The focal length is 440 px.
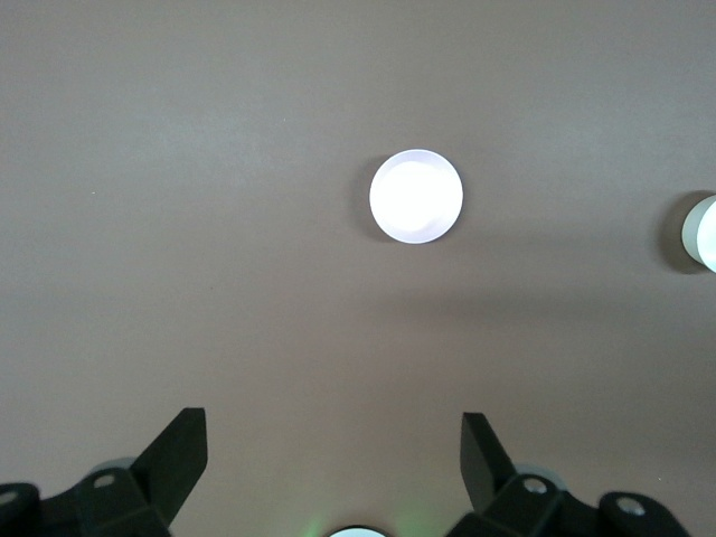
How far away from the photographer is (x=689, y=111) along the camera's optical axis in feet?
1.887

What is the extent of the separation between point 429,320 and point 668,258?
1.152 ft

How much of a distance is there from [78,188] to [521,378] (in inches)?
27.16

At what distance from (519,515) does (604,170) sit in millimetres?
612

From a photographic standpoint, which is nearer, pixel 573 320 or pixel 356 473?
pixel 573 320

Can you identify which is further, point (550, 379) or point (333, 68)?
point (550, 379)

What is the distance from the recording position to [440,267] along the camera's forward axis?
617 millimetres

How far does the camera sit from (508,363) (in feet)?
2.101

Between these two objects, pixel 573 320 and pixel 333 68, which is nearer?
pixel 333 68

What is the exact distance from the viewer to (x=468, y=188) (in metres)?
0.596

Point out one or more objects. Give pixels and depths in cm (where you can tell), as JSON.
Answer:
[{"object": "pink bowl", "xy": [416, 198], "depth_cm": 59.9}, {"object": "white bowl", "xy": [704, 232]}]

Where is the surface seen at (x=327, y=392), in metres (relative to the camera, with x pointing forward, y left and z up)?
(0.651, 0.051, -0.178)

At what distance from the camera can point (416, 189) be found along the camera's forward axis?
1.955 feet

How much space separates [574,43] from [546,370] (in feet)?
1.485

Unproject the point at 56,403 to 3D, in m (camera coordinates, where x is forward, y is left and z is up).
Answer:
(0.657, 0.466, -0.199)

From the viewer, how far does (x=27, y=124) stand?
0.579 m

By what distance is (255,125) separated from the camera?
1.905 ft

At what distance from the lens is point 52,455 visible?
674mm
